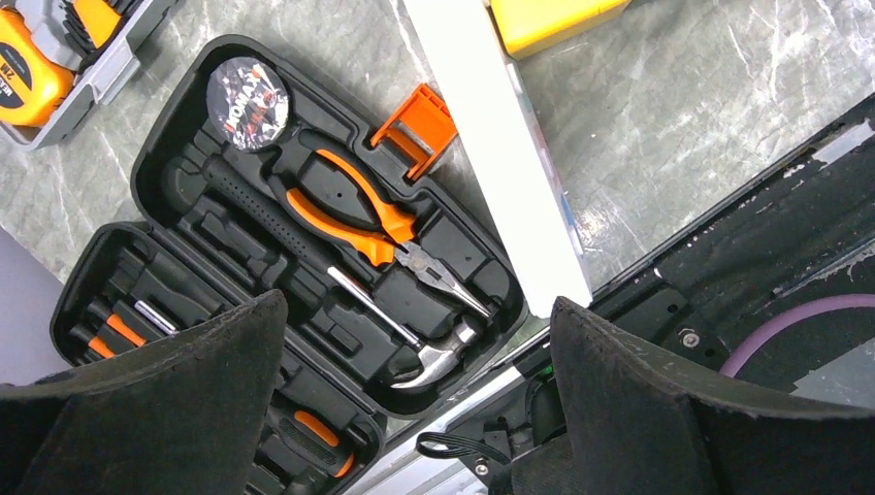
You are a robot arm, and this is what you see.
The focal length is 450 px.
Operator: Which one are the fingertips closer to: the open tool case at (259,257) or the socket?
Robot: The socket.
